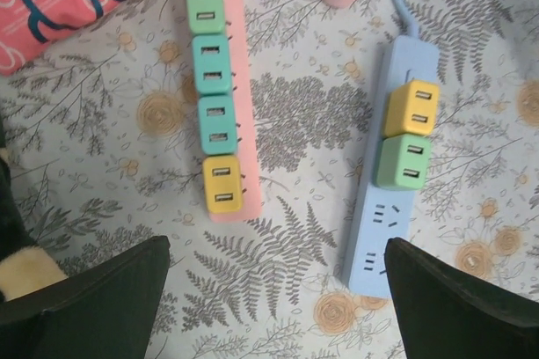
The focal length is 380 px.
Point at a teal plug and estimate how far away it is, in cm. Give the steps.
Position in the image: (217, 124)
Endpoints: (214, 96), (220, 154)
Size in pixels = sqrt((220 - 214)**2 + (154 - 96)**2) = 58 px
True size ~ 4.0 cm
Depth = focal length * true size / size in pixels = 380 * 4.0 / 58 = 26.2 cm
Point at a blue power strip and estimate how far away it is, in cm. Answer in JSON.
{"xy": [383, 208], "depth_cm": 32.7}
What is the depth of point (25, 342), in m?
0.066
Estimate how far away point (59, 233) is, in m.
0.317
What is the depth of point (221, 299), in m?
0.336
